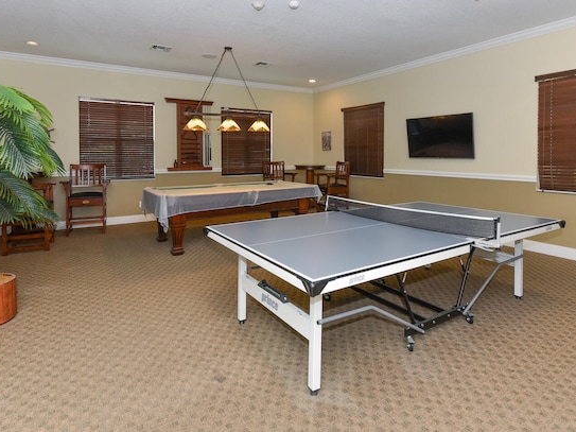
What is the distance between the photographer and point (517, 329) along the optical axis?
110 inches

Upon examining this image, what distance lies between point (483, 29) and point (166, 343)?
4970 millimetres

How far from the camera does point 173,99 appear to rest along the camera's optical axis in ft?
22.9

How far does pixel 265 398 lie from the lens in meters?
1.99

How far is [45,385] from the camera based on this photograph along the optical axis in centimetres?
206

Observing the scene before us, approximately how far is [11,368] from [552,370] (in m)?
3.16

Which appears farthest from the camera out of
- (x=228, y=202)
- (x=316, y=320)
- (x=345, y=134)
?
(x=345, y=134)

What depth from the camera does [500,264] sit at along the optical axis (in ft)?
9.70

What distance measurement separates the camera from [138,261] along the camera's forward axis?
4.51 meters

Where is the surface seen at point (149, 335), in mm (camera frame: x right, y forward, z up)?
(-973, 2664, -838)

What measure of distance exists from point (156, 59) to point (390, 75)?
3.93 m

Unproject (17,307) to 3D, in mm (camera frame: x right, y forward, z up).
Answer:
(-2196, 3065, -741)

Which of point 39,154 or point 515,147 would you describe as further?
point 515,147

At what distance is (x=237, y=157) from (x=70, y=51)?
338 cm

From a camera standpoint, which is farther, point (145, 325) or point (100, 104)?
point (100, 104)

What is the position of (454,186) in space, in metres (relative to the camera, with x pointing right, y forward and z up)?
(2.50, 5.85, 0.45)

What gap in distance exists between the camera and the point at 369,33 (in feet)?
15.9

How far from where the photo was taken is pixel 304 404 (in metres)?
1.94

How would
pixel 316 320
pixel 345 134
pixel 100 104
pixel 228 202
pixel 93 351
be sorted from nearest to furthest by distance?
pixel 316 320, pixel 93 351, pixel 228 202, pixel 100 104, pixel 345 134

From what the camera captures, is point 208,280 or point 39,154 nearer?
point 39,154

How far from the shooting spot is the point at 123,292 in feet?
11.5

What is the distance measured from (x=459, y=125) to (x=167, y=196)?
13.9ft

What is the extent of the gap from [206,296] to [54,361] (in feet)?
4.35
